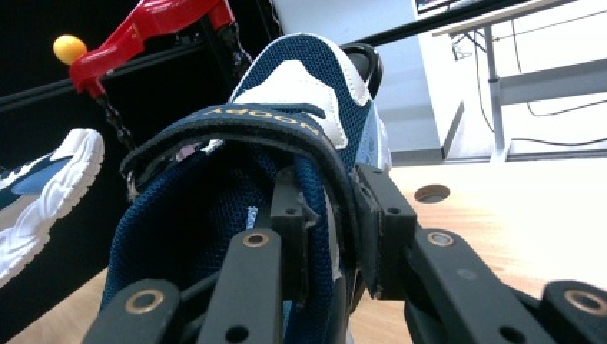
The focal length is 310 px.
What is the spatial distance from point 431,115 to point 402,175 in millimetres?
1304

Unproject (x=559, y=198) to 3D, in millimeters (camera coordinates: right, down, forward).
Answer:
(298, 32, 359)

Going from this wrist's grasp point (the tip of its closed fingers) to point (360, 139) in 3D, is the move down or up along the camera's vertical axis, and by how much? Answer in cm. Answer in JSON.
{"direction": "up", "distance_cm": 2.1}

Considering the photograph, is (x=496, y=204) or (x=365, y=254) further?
(x=496, y=204)

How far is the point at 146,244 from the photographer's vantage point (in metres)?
0.093

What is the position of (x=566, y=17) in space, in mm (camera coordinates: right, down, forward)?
(1219, -710, 1432)

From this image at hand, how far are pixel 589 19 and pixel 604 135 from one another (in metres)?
0.537

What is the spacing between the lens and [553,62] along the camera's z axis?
147.5cm

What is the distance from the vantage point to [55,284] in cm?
108.6

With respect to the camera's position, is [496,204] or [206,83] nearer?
[496,204]

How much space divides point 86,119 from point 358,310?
121.1cm

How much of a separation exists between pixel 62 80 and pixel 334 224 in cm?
129.3

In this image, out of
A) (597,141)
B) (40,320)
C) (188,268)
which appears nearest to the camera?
(188,268)

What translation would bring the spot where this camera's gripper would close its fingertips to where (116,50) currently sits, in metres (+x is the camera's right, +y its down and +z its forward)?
(-0.182, -0.118, 0.175)

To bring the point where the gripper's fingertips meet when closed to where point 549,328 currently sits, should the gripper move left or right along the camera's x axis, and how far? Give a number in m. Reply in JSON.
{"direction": "right", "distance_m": 0.035}

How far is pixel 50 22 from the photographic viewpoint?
105.1 cm

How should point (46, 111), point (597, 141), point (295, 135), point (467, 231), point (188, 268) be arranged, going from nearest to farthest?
1. point (295, 135)
2. point (188, 268)
3. point (467, 231)
4. point (46, 111)
5. point (597, 141)

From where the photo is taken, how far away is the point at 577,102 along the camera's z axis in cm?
176.6

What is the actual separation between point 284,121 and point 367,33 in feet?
5.644

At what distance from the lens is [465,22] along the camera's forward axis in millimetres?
1091

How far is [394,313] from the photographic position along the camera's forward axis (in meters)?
0.305

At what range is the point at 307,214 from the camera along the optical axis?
86 mm

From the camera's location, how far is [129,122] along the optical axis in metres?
1.241

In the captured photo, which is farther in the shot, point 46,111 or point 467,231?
point 46,111

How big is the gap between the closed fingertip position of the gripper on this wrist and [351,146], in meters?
0.030

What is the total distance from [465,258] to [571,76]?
69.15 inches

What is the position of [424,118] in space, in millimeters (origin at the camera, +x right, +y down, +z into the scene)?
(669, -292, 1707)
